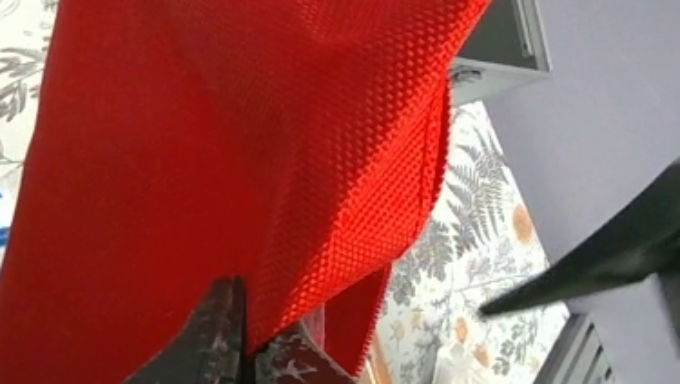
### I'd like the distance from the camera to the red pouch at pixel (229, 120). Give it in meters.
0.137

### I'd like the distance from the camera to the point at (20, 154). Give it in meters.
0.397

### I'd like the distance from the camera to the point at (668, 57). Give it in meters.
0.748

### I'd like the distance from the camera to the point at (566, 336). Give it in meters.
0.861

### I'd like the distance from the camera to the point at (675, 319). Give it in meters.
0.340

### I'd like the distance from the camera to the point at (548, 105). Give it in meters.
0.821

